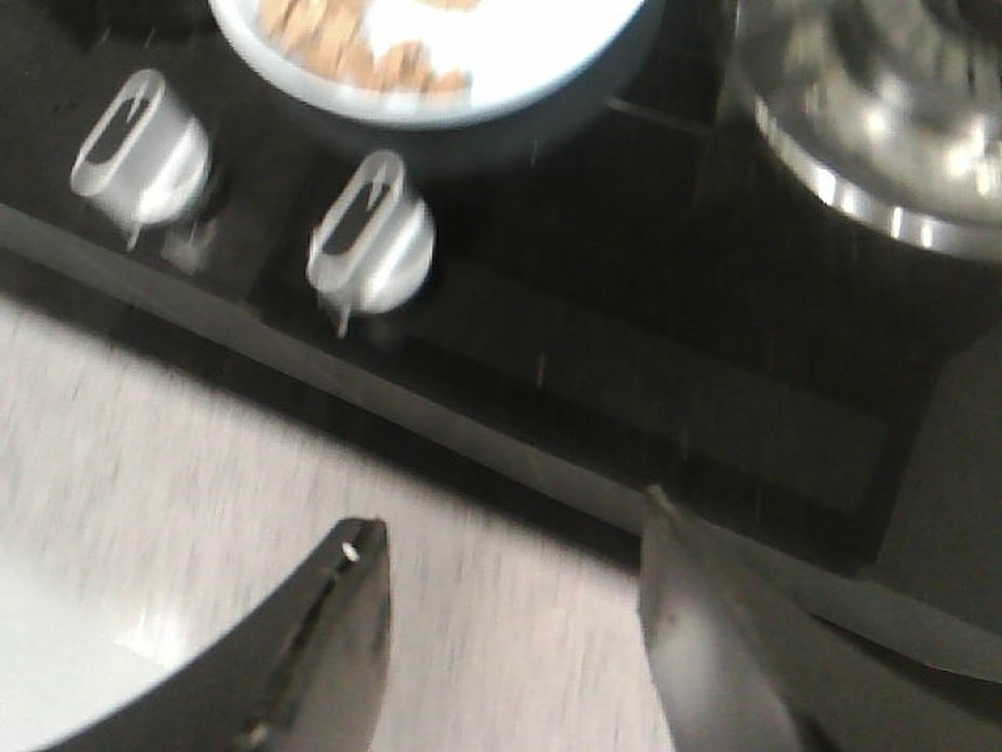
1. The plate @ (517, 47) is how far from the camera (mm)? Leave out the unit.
305
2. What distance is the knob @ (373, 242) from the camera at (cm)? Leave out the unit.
25.3
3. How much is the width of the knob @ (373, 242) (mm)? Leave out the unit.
47
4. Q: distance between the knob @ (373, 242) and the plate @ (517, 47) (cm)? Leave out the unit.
11.0
